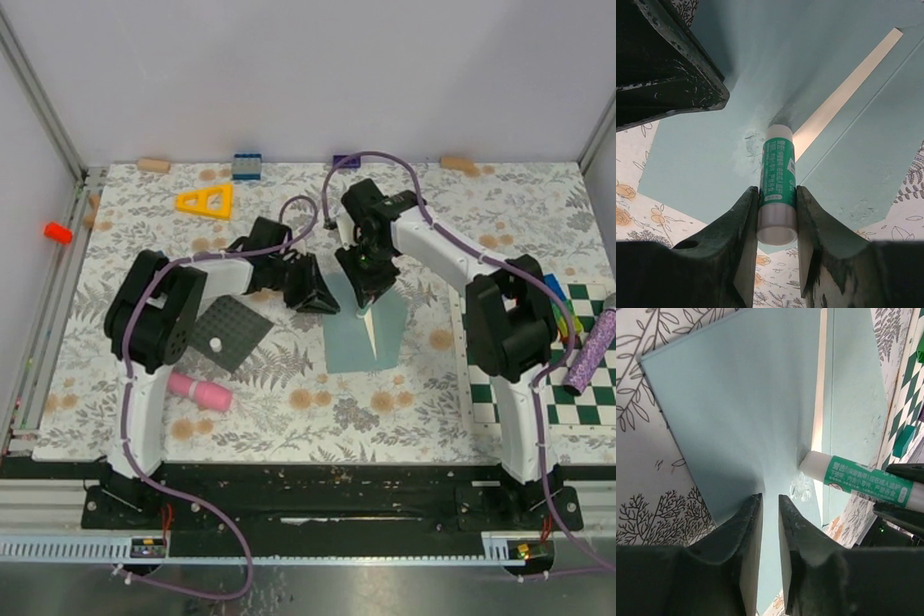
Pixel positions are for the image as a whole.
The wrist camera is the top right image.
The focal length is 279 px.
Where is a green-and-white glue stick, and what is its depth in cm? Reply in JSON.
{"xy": [776, 173], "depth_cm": 14.3}
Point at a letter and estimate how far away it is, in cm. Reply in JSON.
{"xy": [851, 81], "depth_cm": 15.9}
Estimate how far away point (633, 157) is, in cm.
21.3
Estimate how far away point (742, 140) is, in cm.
19.2
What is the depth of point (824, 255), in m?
0.061
